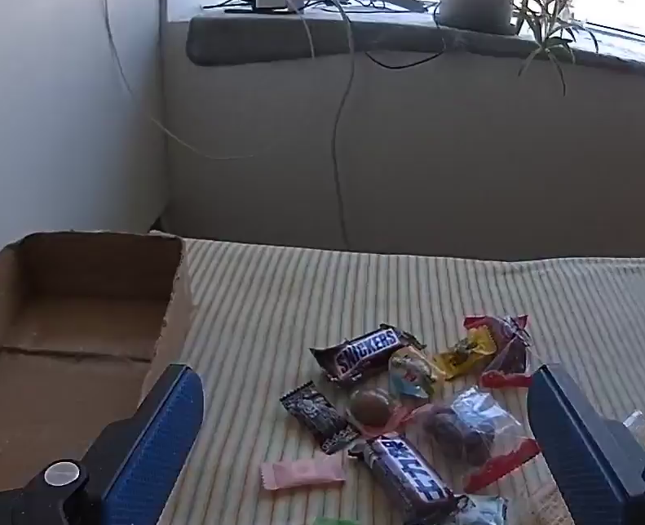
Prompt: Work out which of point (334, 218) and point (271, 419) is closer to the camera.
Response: Point (271, 419) is nearer.

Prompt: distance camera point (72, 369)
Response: Around 33.5 centimeters.

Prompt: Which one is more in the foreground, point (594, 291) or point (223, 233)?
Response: It's point (594, 291).

